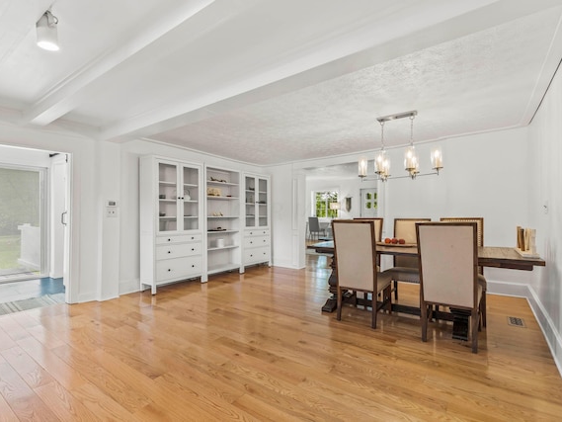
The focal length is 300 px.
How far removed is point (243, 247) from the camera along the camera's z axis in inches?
234

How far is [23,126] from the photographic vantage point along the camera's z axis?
3388 millimetres

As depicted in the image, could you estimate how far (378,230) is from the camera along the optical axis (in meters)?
4.16

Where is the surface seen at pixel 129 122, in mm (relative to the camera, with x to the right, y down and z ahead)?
(-1821, -1070, 3597)

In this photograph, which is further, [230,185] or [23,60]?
[230,185]

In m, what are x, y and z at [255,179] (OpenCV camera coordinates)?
(-0.54, -0.66, 6.26)

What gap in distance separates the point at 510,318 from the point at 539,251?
790 millimetres

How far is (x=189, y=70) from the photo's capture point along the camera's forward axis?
245 centimetres

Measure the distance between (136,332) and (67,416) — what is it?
3.96ft

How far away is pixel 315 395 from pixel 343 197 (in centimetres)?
943

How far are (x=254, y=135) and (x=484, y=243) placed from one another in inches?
145

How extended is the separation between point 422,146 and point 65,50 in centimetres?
469

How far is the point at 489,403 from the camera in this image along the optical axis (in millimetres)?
1822

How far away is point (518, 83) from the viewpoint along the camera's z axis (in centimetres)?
271

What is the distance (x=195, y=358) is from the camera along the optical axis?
2393 mm

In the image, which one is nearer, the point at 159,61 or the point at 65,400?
the point at 65,400

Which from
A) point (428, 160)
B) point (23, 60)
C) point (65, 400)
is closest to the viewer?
point (65, 400)

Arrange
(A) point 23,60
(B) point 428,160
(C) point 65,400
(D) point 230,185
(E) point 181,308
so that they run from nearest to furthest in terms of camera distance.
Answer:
(C) point 65,400
(A) point 23,60
(E) point 181,308
(B) point 428,160
(D) point 230,185

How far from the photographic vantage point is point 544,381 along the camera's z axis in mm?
2051

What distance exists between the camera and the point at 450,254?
260 centimetres

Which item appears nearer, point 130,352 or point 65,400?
point 65,400

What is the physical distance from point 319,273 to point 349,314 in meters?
2.37

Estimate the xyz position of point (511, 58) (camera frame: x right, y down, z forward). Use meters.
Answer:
(1.73, -1.14, 2.27)
